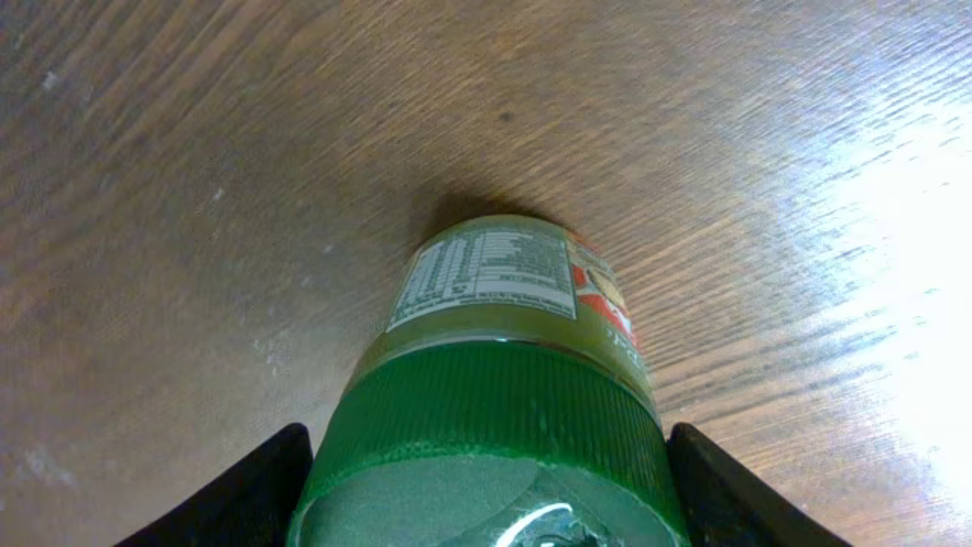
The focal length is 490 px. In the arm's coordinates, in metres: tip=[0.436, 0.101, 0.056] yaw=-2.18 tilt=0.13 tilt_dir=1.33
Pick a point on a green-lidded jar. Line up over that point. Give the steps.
Green-lidded jar: pixel (494, 442)
Where the gripper would land: (506, 293)
Gap right in the image ≈ 0.004 m
Gap up in the image ≈ 0.025 m, after correcting for the viewing angle (in raw pixels, the point is below the landing spot)
Image right, in the arm's axes = (cos(yaw), sin(yaw)) = (cos(-2.18), sin(-2.18)) = (-0.572, -0.820)
Image up, in the arm's axes = (-sin(yaw), cos(yaw)) = (0.820, -0.572)
Move = gap right · image right + gap up · image up = 0.004 · (-0.572, -0.820) + 0.025 · (0.820, -0.572) = (0.018, -0.018) m
Goal = tip + move = (0.436, 0.101) + (0.018, -0.018) = (0.454, 0.083) m
Length of the move = √(0.018² + (-0.018)²) = 0.025 m
Lined up before the move (within 0.02 m)? 0.025 ≥ 0.02, so no
